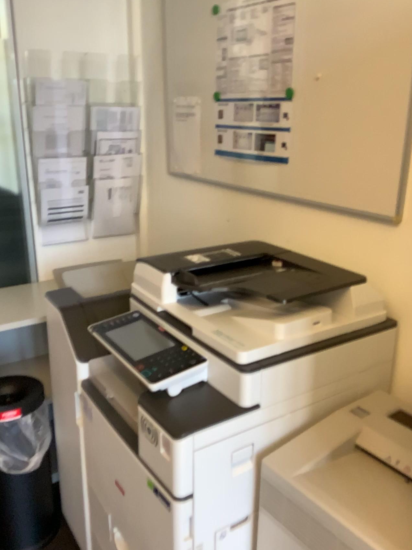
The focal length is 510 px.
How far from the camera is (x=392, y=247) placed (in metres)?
1.36

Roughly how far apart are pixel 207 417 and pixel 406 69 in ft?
3.04

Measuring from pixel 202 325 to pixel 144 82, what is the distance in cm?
148

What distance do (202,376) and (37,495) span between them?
1.08m

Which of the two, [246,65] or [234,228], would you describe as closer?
[246,65]

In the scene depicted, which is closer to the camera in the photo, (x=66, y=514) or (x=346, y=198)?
(x=346, y=198)

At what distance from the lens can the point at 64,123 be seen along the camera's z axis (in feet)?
7.06

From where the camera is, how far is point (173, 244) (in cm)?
240

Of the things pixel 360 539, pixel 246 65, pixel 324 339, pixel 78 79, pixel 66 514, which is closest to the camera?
pixel 360 539

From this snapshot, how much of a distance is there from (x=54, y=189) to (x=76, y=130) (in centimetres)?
27

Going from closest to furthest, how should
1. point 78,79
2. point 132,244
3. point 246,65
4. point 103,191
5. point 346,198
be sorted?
point 346,198 < point 246,65 < point 78,79 < point 103,191 < point 132,244

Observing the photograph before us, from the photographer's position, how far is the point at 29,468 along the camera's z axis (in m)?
1.81

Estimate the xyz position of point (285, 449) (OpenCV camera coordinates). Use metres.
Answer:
(0.18, 0.39, 1.14)

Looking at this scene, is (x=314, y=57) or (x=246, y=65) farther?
(x=246, y=65)

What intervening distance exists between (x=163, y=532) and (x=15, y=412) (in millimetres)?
790

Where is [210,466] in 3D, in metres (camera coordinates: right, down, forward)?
(0.01, 0.41, 1.11)

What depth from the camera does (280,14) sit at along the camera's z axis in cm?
154

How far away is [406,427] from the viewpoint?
1.20 m

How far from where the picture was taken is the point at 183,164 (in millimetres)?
2196

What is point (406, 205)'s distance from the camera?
130 cm

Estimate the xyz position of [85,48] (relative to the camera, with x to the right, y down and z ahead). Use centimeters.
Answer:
(-52, -98, 221)

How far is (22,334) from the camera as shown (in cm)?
234

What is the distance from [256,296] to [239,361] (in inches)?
9.2
